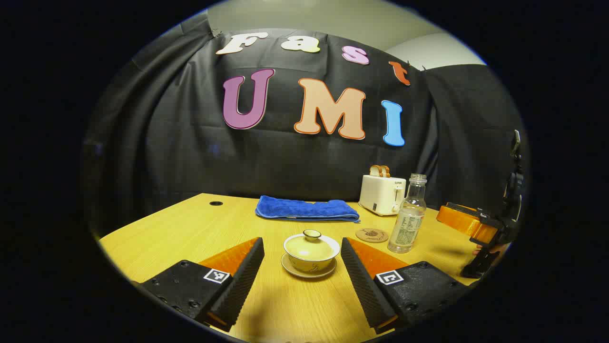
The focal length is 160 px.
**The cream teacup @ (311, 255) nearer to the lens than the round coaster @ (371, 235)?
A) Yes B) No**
A) Yes

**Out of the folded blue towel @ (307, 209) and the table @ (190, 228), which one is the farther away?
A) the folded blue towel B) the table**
A) the folded blue towel

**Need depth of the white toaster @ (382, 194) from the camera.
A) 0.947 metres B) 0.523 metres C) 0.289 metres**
B) 0.523 metres

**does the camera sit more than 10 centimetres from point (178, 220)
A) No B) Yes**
B) Yes

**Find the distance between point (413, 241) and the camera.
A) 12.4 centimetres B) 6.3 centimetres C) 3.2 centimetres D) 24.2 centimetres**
D) 24.2 centimetres

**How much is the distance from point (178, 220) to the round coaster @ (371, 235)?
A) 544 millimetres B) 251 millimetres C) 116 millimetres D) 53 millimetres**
A) 544 millimetres

